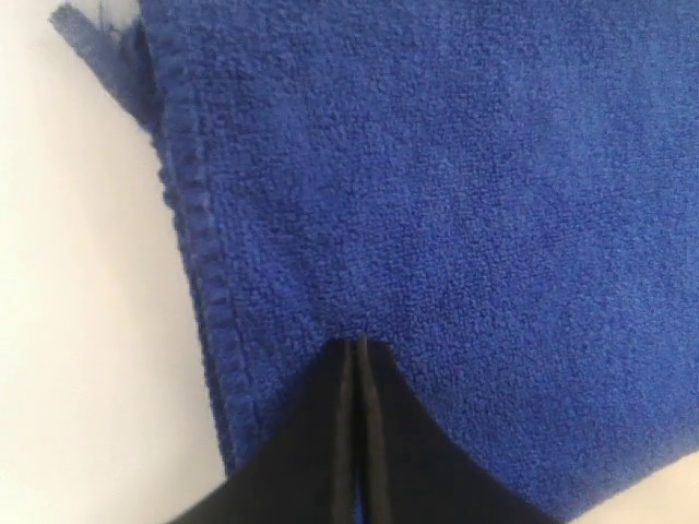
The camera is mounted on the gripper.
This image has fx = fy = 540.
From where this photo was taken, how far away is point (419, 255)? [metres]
0.125 metres.
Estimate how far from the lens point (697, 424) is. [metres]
0.154 metres.
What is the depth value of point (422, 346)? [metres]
0.125 metres.
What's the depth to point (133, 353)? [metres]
0.116 metres.
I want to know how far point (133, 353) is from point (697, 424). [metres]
0.153 metres.
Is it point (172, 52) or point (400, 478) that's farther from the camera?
Point (172, 52).
